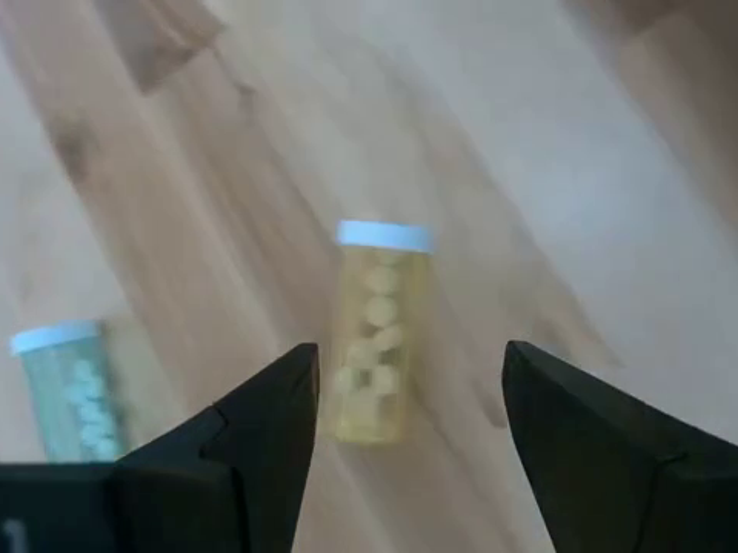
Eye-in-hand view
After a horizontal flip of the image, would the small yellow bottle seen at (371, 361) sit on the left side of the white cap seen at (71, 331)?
Yes.
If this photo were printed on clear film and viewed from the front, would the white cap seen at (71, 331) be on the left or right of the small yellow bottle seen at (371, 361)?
Left.
